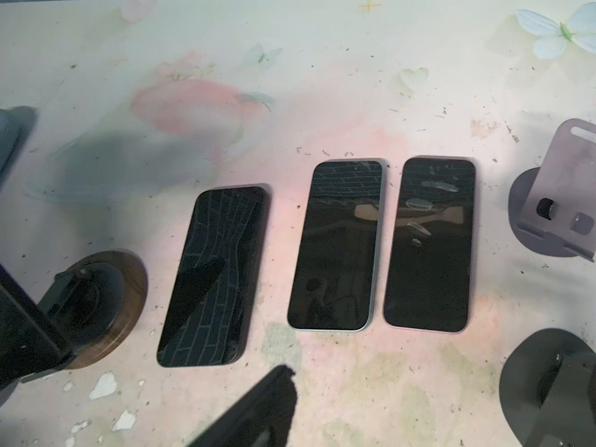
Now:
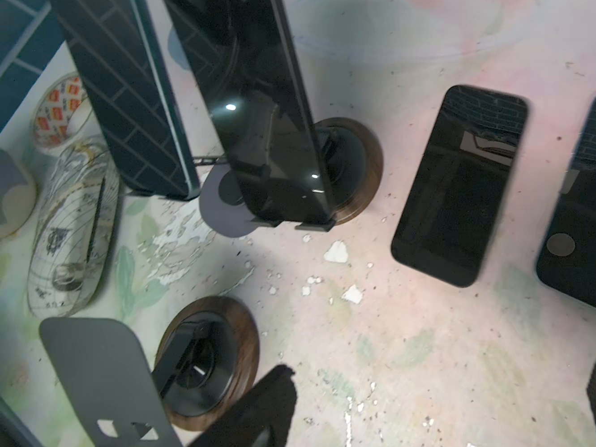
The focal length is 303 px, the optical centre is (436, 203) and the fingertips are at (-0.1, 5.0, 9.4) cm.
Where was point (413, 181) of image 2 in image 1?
[173, 286]
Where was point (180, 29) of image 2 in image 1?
out of view
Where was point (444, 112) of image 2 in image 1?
[196, 217]
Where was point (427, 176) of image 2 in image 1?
[188, 277]
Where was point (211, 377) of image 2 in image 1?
out of view
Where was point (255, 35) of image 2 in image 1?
out of view
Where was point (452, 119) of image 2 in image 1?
[203, 221]
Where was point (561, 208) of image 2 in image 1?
[303, 260]
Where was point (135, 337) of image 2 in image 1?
out of view
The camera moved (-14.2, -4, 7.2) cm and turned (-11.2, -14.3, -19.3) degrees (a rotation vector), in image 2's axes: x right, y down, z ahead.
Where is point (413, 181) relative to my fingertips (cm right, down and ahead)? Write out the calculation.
Match in image 1: (173, 286)
Lens distortion: small
With the camera's turn undone = (173, 286) rotated by (11.2, 14.3, 19.3) degrees = (283, 153)
Disparity in x = 283 - 413 = -130 px
Pixels from centre = 283 - 436 = -153 px
Depth = (focal length * move right - pixels from centre * move ahead) / disparity = (303 * (-14.2) - (-153) * 7.2) / (-130) = (-4302.6 - (-1101.6)) / (-130) = -3201 / (-130) = 24.6 cm
Right of the camera: about -1.8 cm
Down from the camera: about -1.6 cm
From the fingertips = (right, down, depth) - fingertips = (-1.8, -1.6, 24.6) - (-0.1, 5.0, 9.4) = (-1.7, -6.6, 15.2) cm
Between the fingers? no
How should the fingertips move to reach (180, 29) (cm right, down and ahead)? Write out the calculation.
Match in image 1: out of view, so can't triangulate
Depth by eye: about 16.8 cm
Right of the camera: about -14.3 cm
Down from the camera: about -9.1 cm
From the fingertips = (right, down, depth) - fingertips = (-14.3, -9.1, 16.8) - (-0.1, 5.0, 9.4) = (-14.2, -14.1, 7.4) cm
Between the fingers? no
